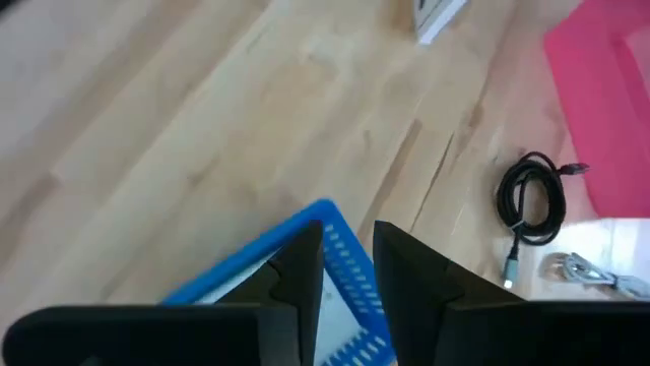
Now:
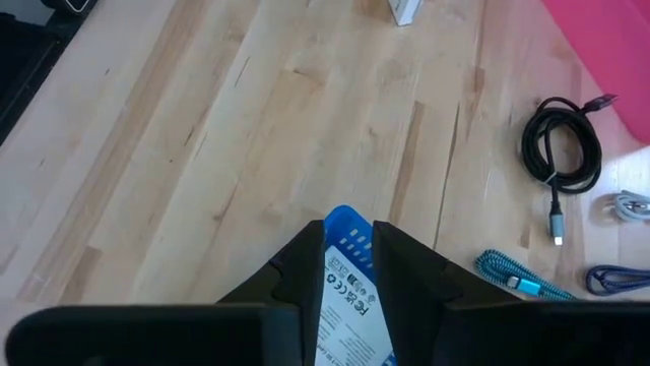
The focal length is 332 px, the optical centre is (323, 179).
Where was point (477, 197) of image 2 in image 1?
[448, 225]
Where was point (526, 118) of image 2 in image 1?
[509, 164]
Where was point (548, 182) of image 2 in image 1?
[514, 228]
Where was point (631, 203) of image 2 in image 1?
[576, 266]
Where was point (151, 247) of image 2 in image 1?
[117, 191]
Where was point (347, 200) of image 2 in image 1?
[329, 196]
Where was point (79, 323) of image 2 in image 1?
on the gripper
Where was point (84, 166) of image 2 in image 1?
[65, 87]
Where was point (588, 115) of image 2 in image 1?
[562, 177]
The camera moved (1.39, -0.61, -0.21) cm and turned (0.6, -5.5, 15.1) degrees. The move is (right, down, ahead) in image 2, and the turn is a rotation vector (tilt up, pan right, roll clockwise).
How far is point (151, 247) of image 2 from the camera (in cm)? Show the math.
Match in image 1: (117, 191)
Lens distortion: small
With the camera's turn undone = (117, 191) rotated by (-0.6, 5.5, -15.1) degrees = (168, 240)
Parallax in x = 168 − 151 = 17 px
Pixels from centre = 168 − 323 = -155 px
Depth = (focal length × move right − pixels from centre × move ahead) / parallax = (332 × 1.39 − (-155) × (-0.21)) / 17 = (461.48 − 32.55) / 17 = 428.93 / 17 = 25.2 cm
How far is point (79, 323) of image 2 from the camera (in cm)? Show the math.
Match in image 1: it moves with the camera, so can't triangulate
Estimated depth ≈ 3.3 cm
